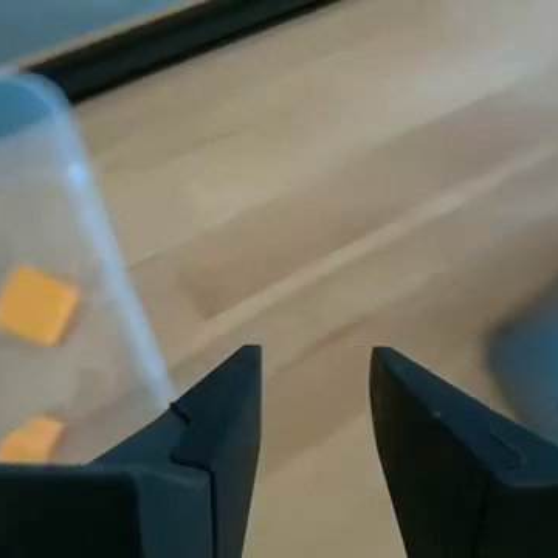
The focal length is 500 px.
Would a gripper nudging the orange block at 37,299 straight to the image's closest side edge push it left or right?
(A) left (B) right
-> A
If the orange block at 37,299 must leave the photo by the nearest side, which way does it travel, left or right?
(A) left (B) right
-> A
